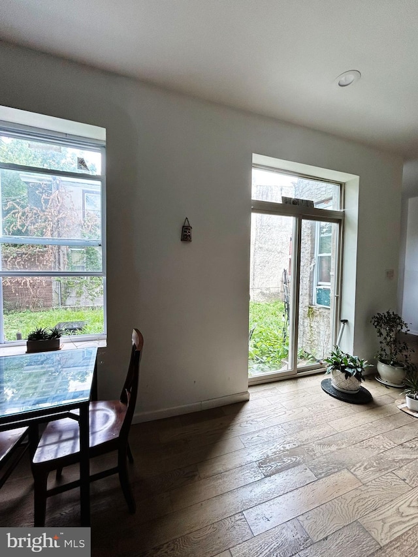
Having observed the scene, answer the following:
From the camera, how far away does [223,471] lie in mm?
1450

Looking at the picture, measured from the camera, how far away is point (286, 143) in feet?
7.57

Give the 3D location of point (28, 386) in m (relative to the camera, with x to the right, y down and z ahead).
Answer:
(-0.85, 0.51, 1.04)

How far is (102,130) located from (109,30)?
1.92ft

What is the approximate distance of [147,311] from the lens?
189 cm

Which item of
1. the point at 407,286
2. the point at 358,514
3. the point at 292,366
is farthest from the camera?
the point at 407,286

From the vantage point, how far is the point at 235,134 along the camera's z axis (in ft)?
6.87

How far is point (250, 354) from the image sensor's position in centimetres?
255

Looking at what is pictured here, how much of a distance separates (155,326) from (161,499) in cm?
108

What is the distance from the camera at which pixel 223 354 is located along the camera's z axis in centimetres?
216

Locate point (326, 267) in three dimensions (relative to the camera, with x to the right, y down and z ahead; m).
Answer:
(1.53, -0.15, 2.89)

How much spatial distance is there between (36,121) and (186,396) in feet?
8.40

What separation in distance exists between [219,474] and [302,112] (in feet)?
10.1

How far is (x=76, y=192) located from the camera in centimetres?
190

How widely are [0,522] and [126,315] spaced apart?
1.23m

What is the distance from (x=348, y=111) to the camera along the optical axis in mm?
2150

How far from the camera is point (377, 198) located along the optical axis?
9.43 ft

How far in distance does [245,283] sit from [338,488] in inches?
61.4

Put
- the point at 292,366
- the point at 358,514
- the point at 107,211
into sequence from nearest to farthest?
the point at 358,514 < the point at 107,211 < the point at 292,366

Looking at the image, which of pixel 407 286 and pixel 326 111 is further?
pixel 407 286

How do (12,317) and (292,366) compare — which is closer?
(12,317)

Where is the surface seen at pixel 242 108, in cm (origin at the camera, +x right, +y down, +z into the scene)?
(32, -161, 208)
